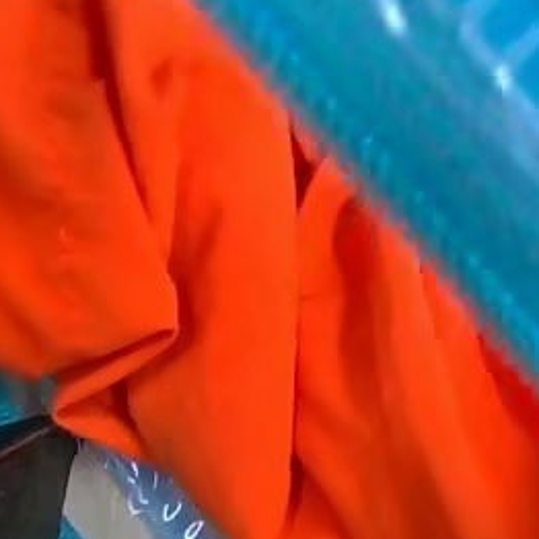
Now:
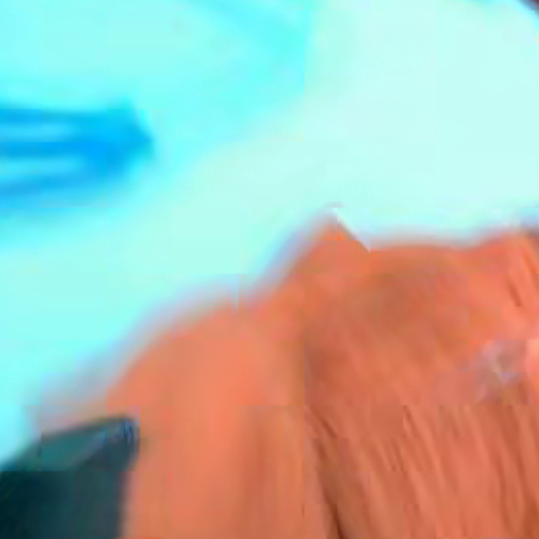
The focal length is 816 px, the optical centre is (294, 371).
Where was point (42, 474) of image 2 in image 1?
on the gripper
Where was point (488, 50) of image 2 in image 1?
out of view
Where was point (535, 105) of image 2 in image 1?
out of view
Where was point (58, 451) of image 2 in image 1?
on the gripper
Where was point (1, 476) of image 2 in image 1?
on the gripper
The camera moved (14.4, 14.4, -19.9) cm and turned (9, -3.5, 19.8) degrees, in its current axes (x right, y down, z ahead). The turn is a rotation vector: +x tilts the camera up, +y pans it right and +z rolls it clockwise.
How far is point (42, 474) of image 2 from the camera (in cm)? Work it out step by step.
In image 1: it moves with the camera, so can't triangulate
Depth ≈ 7.8 cm
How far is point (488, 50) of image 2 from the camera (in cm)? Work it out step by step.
In image 1: out of view, so can't triangulate
Depth ≈ 43.7 cm
